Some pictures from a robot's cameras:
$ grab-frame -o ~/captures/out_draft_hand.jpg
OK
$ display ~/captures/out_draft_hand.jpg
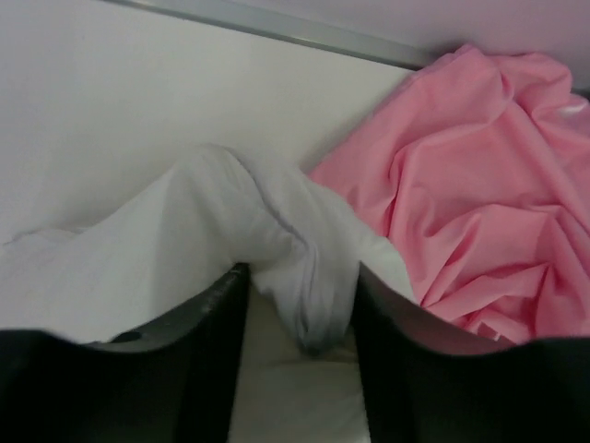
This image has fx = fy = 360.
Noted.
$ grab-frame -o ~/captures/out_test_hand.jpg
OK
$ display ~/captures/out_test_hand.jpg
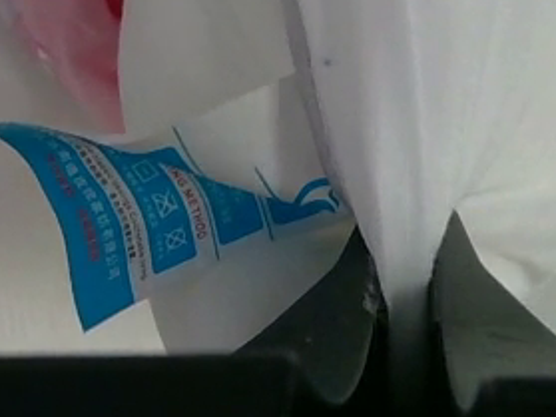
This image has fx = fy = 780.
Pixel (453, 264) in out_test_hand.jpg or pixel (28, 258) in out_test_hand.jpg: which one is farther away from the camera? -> pixel (28, 258) in out_test_hand.jpg
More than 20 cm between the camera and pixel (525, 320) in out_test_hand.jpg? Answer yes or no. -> no
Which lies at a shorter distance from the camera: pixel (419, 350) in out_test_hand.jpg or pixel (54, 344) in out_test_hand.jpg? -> pixel (419, 350) in out_test_hand.jpg
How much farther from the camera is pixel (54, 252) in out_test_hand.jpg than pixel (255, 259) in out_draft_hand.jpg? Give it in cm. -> 17.2 cm
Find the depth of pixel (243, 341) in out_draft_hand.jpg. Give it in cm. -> 13.2 cm
